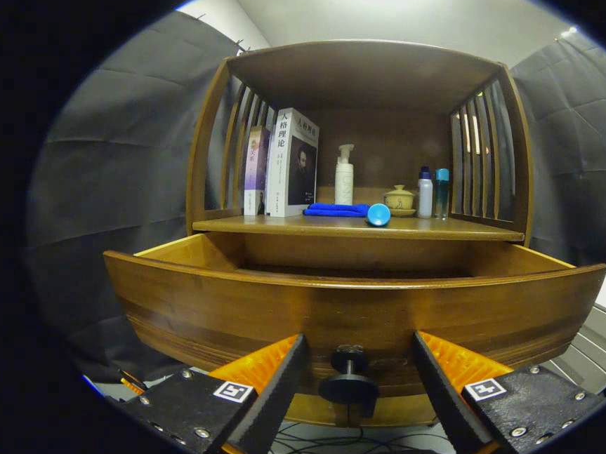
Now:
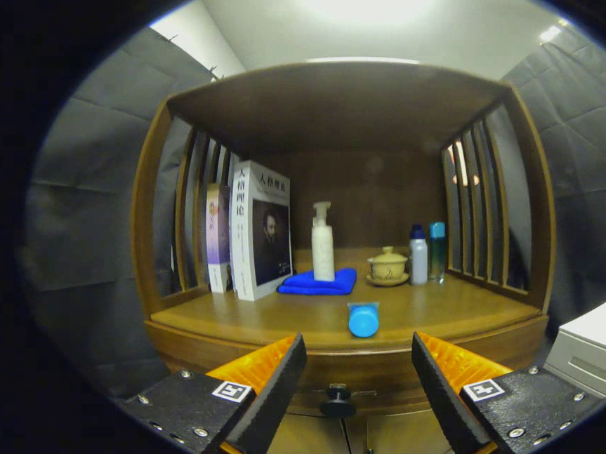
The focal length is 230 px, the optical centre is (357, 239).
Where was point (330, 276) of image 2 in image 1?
[349, 203]
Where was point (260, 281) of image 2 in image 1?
[290, 201]
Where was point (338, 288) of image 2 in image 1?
[356, 211]
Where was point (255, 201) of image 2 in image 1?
[294, 137]
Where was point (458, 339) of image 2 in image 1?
[444, 232]
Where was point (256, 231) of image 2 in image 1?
[292, 161]
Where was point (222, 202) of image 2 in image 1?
[263, 140]
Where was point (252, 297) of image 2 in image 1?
[283, 213]
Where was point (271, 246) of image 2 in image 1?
[301, 176]
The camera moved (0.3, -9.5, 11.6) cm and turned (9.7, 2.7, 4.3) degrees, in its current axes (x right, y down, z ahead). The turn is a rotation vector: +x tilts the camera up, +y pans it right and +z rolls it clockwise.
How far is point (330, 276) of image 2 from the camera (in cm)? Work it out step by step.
Match in image 1: (349, 203)
Lens distortion: too large to triangulate
Estimated depth ≈ 50.2 cm
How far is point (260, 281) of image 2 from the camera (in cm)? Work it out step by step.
Match in image 1: (290, 201)
Lens distortion: too large to triangulate
Estimated depth ≈ 41.7 cm
